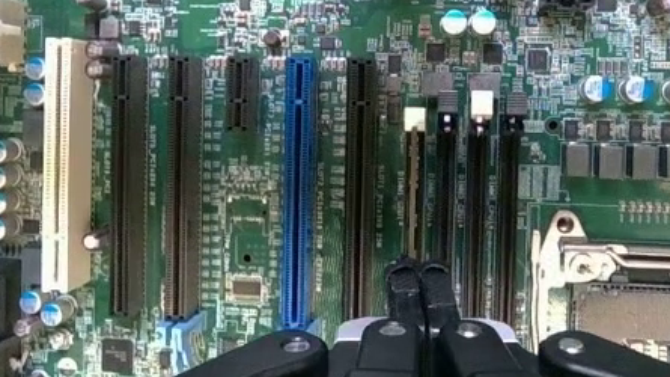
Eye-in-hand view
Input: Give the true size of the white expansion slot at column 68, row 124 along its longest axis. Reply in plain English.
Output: It measures roughly 85 millimeters.
